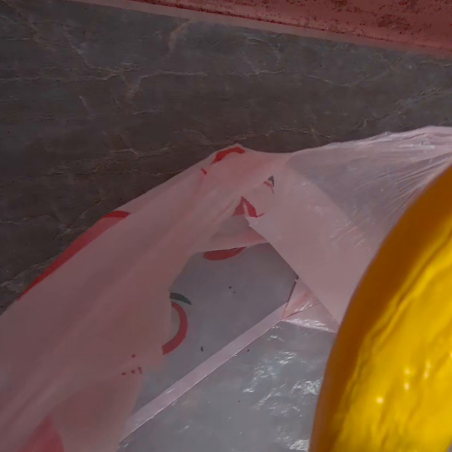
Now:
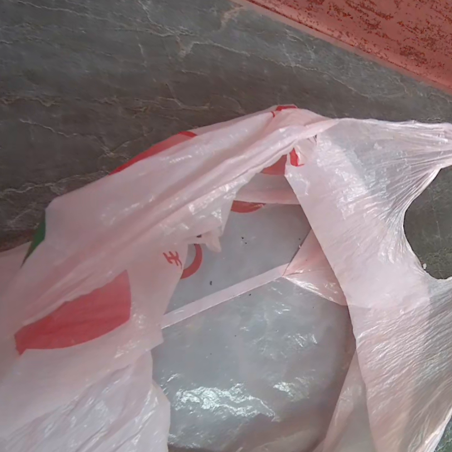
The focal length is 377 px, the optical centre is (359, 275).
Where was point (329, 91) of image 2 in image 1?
[304, 92]
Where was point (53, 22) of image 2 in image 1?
out of view
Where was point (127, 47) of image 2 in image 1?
[68, 103]
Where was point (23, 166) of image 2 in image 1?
out of view
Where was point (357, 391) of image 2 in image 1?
hidden
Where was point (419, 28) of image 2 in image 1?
out of view
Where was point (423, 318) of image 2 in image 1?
hidden
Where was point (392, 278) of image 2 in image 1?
hidden
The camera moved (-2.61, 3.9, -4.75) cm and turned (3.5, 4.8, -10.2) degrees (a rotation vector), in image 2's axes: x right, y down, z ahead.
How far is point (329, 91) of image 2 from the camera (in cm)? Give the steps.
In image 1: (304, 92)
Lens distortion: small, but non-square pixels can throw off triangulation
Depth ≈ 46.3 cm
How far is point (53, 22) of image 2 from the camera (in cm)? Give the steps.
In image 1: out of view, so can't triangulate
Depth ≈ 31.6 cm
